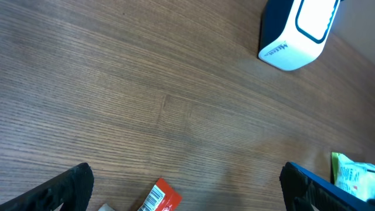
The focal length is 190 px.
Input: offset fingertips→the scanner at column 299, row 29, gripper frame, all three axes
A rough figure will do.
Output: 155 millimeters to the right; 52 millimeters up; 213 millimeters forward
